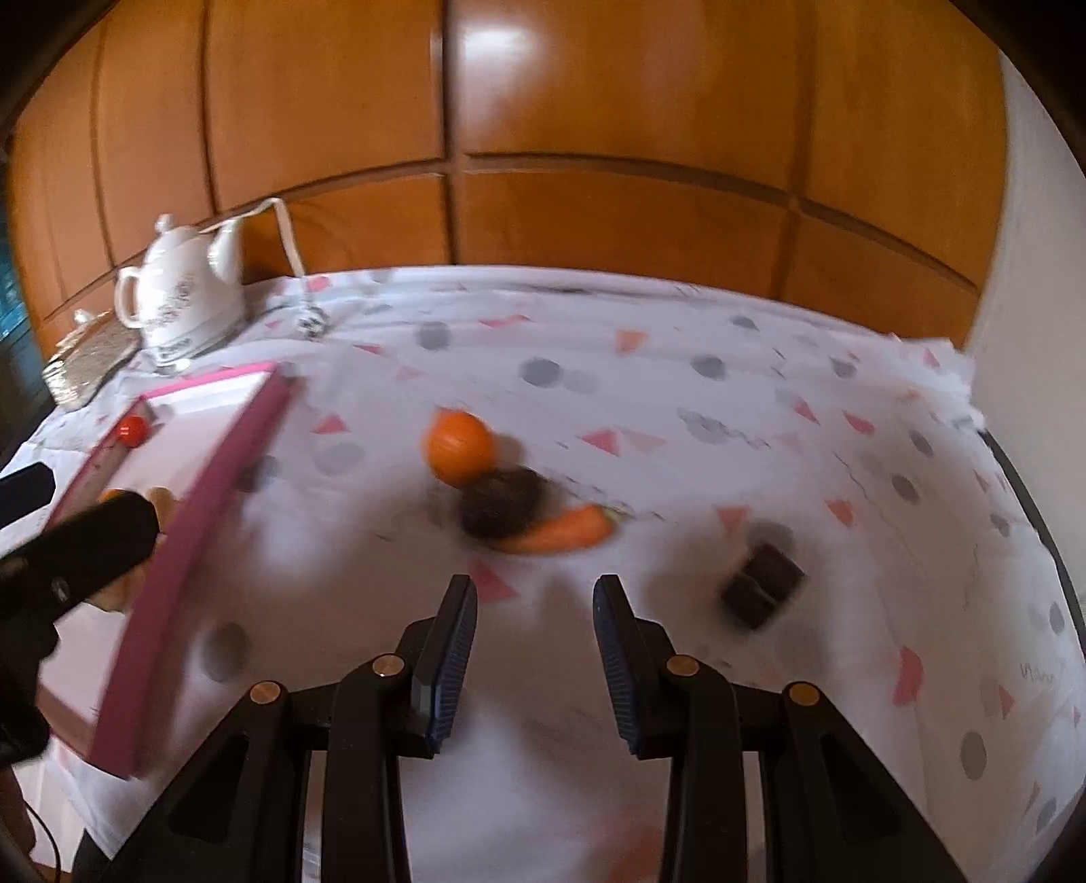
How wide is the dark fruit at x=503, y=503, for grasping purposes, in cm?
I'd estimate 4.3 centimetres.
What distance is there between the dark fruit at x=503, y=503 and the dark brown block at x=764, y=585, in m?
I'd say 0.121 metres.
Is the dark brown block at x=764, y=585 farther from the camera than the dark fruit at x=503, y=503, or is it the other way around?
the dark fruit
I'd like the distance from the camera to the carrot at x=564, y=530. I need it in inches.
I'd estimate 7.6 inches.
